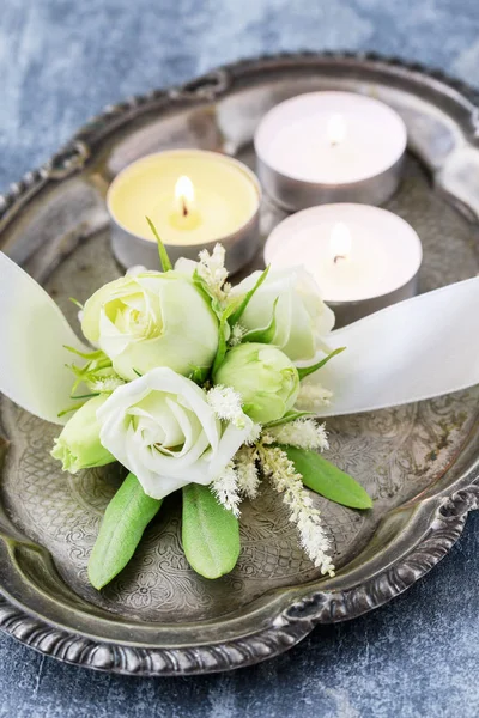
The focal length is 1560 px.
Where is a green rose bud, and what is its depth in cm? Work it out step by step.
Pixel: (152, 324)
Opposite edges: (84, 312), (217, 335)
Size in the image = √((217 - 84)² + (335 - 312)²) = 135 px
Actual size ≈ 2.9 cm
Distance = focal length × actual size / size in the image = 1560 × 2.9 / 135 = 33.5 cm
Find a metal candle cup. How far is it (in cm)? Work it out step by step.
Pixel: (350, 256)
Opposite edges: (271, 233), (417, 275)
Size in the image = √((417 - 271)² + (275 - 233)²) = 152 px
Actual size ≈ 4.0 cm
Distance = focal length × actual size / size in the image = 1560 × 4.0 / 152 = 41.1 cm
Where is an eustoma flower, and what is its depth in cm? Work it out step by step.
Pixel: (168, 432)
Opposite edges: (103, 405), (230, 458)
Size in the image = √((230 - 103)² + (458 - 405)²) = 138 px
Actual size ≈ 2.9 cm
Distance = focal length × actual size / size in the image = 1560 × 2.9 / 138 = 32.8 cm
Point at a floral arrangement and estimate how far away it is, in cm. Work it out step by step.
Pixel: (202, 407)
Opposite edges: (202, 253), (206, 576)
Size in the image = √((206 - 202)² + (576 - 253)²) = 323 px
Actual size ≈ 7.0 cm
Distance = focal length × actual size / size in the image = 1560 × 7.0 / 323 = 33.8 cm
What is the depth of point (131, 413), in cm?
33.2
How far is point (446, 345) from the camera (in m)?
0.369
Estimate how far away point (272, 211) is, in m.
0.440
